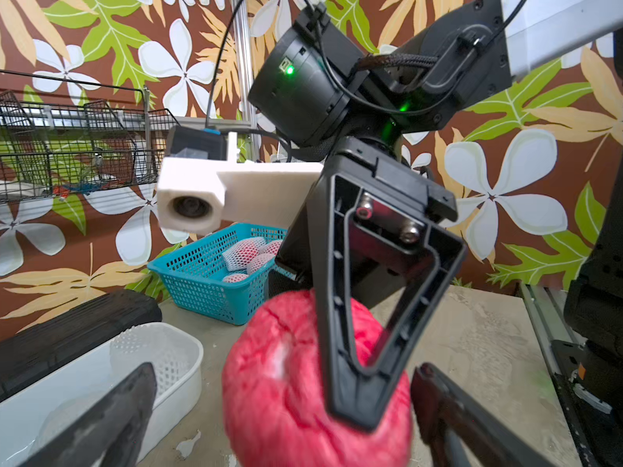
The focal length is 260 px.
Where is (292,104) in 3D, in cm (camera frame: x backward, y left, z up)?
(-17.3, 1.3, 8.0)

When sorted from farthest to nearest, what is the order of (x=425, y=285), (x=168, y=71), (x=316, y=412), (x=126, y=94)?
1. (x=168, y=71)
2. (x=126, y=94)
3. (x=425, y=285)
4. (x=316, y=412)

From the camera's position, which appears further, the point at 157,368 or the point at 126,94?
the point at 126,94

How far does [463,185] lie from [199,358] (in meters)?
0.629

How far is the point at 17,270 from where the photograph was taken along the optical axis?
0.391m

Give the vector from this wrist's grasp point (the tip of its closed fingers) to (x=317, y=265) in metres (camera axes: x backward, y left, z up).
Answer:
(-0.005, -0.012, 0.038)

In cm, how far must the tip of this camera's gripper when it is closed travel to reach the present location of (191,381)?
29.7

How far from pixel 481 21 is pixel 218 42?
0.763m

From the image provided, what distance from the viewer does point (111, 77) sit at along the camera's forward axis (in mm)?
483

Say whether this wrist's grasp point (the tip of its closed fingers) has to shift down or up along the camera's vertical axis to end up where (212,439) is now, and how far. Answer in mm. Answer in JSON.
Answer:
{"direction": "down", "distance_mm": 182}

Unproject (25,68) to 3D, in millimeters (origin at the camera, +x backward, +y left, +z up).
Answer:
(-372, 459, 248)

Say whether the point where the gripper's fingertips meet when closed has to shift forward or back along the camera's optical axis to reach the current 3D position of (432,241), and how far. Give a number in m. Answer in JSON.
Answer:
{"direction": "forward", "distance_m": 0.023}

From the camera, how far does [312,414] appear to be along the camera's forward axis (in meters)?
0.077

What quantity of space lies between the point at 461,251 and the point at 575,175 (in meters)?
0.622

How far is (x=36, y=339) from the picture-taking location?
1.187ft

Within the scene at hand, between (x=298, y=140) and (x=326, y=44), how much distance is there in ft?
0.190

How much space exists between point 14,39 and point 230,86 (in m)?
0.485

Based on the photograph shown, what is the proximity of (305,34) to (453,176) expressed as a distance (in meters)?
0.575

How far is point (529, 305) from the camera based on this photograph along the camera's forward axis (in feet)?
1.860

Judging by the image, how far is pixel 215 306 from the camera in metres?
0.503

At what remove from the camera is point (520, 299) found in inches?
23.24

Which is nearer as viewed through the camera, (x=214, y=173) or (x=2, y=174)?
(x=214, y=173)

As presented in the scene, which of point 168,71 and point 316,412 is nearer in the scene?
point 316,412

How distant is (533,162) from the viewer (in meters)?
0.567

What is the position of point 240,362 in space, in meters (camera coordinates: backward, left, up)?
(-0.094, 0.026, -0.044)

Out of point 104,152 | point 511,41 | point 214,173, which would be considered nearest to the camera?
point 214,173

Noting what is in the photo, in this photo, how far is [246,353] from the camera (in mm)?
96
